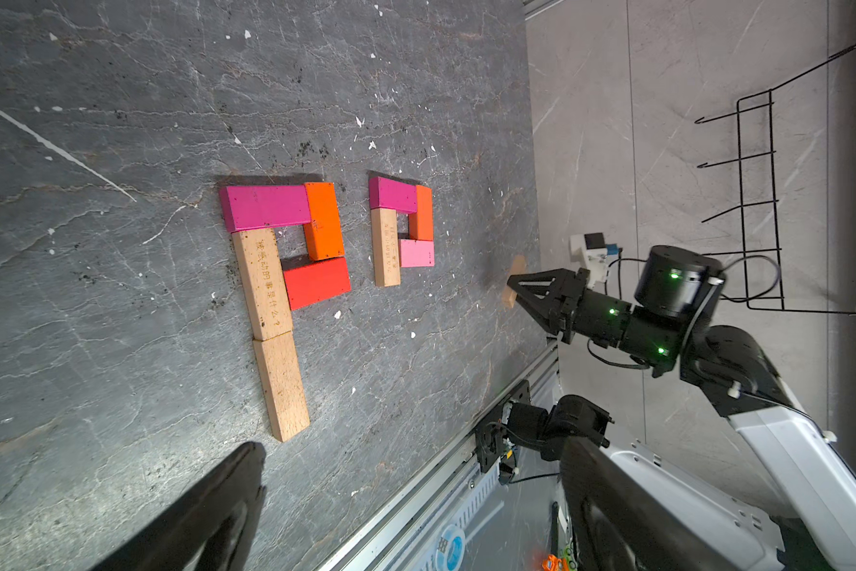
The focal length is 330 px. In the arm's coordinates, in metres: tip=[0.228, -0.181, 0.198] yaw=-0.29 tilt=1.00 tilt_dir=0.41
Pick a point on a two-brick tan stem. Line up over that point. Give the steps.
Two-brick tan stem: at (273, 332)
Going straight down, the gripper lands at: (199, 382)
Gap right in the picture ≈ 0.040 m
Gap up in the picture ≈ 0.029 m
Picture right, in the arm's axes = (cos(yaw), sin(yaw)) = (cos(-0.29), sin(-0.29)) = (0.958, -0.286)
Picture up, in the arm's axes = (-sin(yaw), cos(yaw)) = (0.286, 0.958)
Move = gap right × picture right + gap up × picture up = 0.040 × (0.958, -0.286) + 0.029 × (0.286, 0.958) = (0.047, 0.016) m
Goal = tip + move = (0.228, -0.181) + (0.047, 0.016) = (0.275, -0.165) m
Length of the move = √(0.047² + 0.016²) = 0.050 m
Lined up before moving (within 0.02 m)? 0.050 ≥ 0.02, so no
